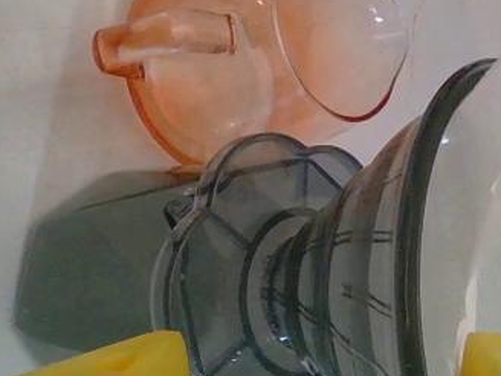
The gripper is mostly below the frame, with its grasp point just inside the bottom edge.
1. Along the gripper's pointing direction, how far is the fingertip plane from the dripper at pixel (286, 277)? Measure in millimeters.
About 54 millimeters.
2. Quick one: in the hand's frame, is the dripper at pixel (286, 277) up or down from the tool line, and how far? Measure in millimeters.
Down 27 millimeters.
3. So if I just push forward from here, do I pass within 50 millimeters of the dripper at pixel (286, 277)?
Yes.
